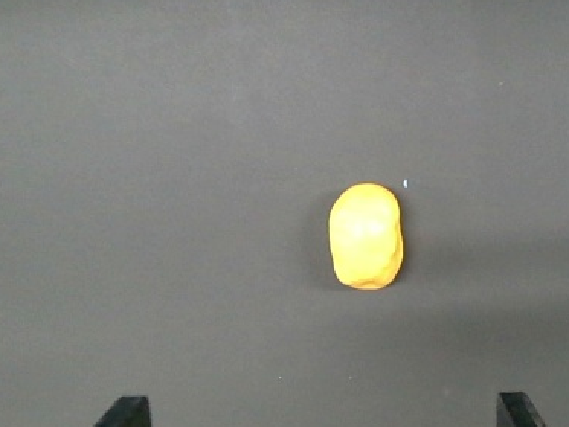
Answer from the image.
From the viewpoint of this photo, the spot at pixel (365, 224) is 48.6 centimeters away.
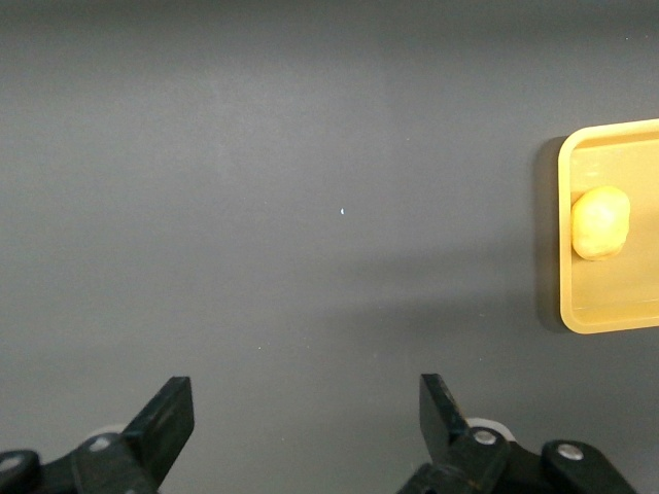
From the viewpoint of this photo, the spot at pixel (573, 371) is 56.4 centimeters away.
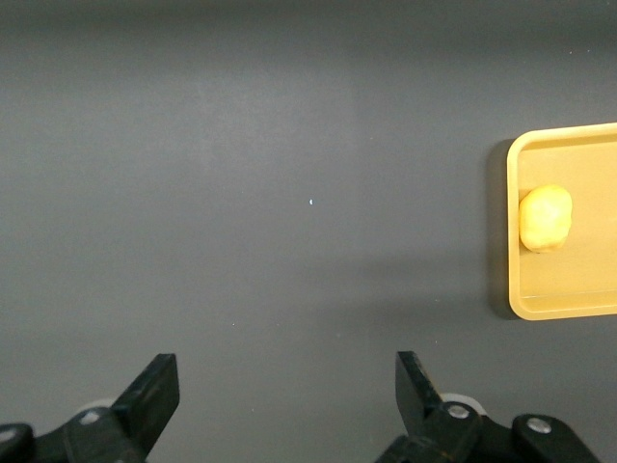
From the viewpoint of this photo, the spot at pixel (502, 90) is 51.4 centimeters away.
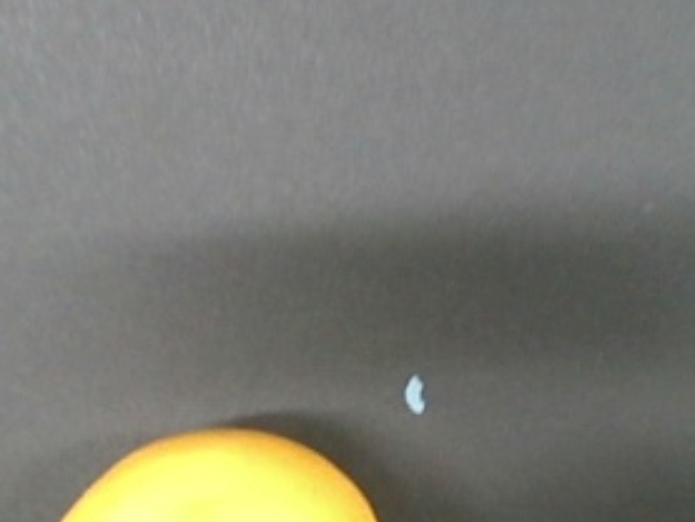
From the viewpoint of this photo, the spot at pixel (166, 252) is 17.8 centimeters away.
